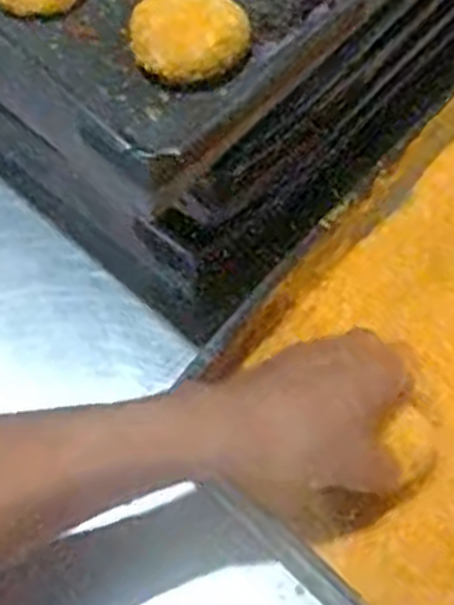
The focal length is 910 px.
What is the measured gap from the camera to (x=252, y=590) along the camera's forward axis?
52.4 centimetres

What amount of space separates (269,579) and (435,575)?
91 mm

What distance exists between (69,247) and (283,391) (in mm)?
244

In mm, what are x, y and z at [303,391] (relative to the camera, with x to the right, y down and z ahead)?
(36, 41, 431)

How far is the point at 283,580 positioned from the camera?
524 millimetres

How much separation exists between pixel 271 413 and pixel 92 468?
0.290 feet

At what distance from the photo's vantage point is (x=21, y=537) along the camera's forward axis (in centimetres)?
37.6

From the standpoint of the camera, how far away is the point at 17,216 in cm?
63.0

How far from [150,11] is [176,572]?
12.43 inches

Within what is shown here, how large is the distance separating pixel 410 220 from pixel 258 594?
0.256 m

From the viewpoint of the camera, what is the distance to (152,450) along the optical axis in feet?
1.312

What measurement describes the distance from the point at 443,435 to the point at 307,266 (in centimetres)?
13.1

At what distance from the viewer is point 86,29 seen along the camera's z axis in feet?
1.714

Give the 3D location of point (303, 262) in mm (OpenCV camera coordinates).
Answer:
(47, -25, 561)

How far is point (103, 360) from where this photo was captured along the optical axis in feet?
1.969

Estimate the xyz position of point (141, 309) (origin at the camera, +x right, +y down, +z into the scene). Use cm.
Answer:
(-5.7, 0.4, 61.1)

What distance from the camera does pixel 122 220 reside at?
60.0cm

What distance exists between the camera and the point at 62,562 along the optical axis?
0.538m
